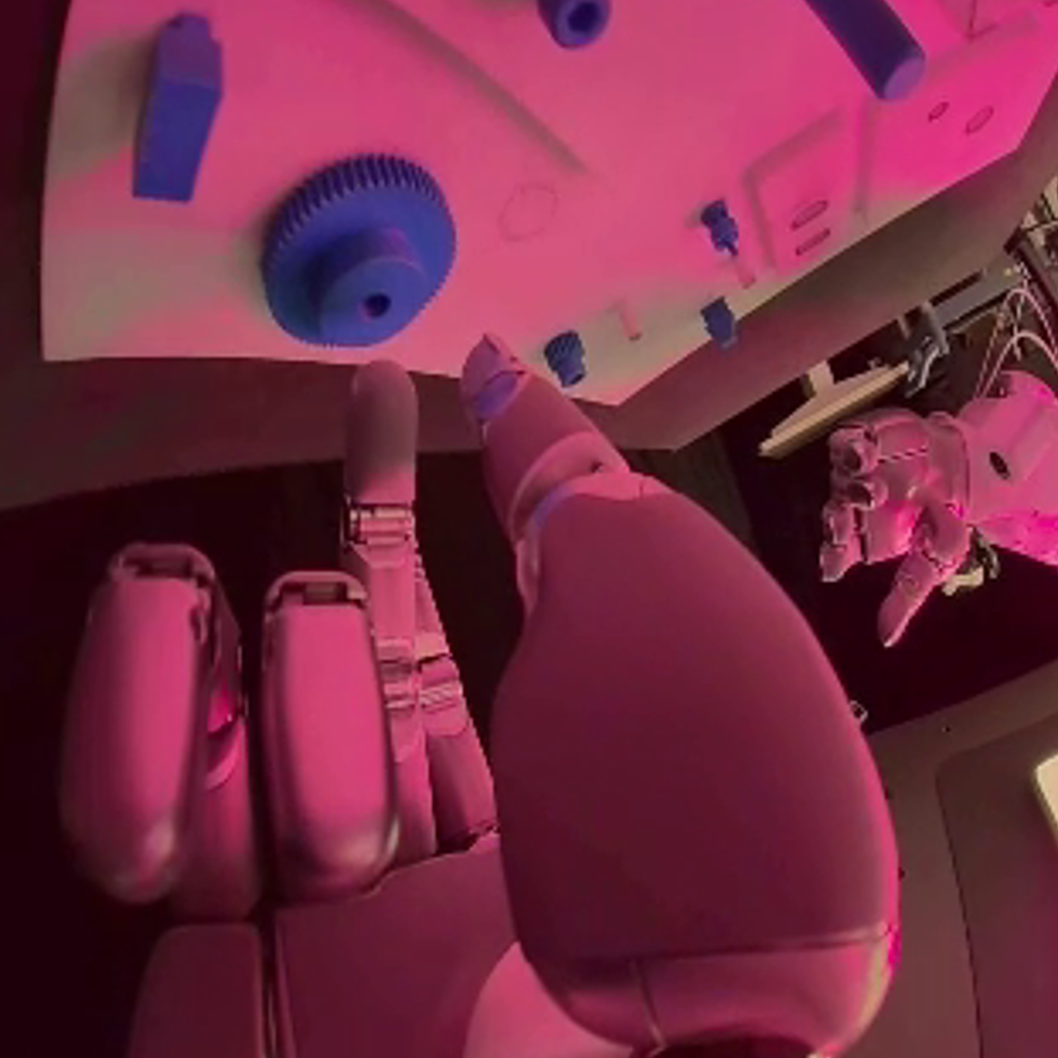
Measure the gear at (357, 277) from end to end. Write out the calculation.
Physical size ≈ 4.5 cm
Edges: (357, 158), (357, 345)
Size in the image = 345 − 158 = 187 px
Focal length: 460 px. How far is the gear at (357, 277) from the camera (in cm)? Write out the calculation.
Distance = focal length × physical size / size in the image = 460 × 4.5 / 187 = 11.1 cm
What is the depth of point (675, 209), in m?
0.167
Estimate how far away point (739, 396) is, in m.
0.576
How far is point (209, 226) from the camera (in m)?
0.093
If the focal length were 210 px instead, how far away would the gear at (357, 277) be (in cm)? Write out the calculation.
Distance = focal length × physical size / size in the image = 210 × 4.5 / 187 = 5.1 cm
